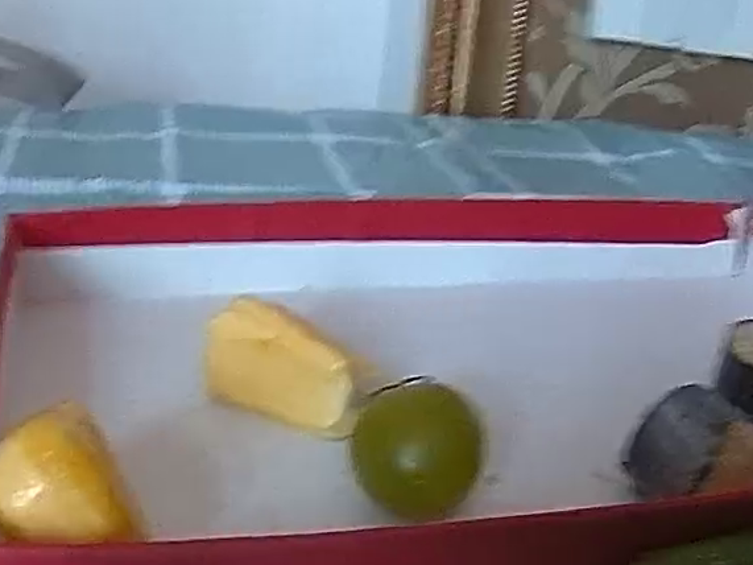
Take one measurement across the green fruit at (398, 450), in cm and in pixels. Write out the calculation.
Physical size ≈ 3.3 cm
Endpoints: (350, 450), (483, 450)
Size in pixels = 483 - 350 = 133 px
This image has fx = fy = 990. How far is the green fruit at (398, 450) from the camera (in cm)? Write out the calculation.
Distance = focal length * physical size / size in pixels = 990 * 3.3 / 133 = 24.6 cm
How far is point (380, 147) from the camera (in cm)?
57.1
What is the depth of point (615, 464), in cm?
29.0
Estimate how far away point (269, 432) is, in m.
0.285
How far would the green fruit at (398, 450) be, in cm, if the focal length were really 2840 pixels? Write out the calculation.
Distance = focal length * physical size / size in pixels = 2840 * 3.3 / 133 = 70.5 cm
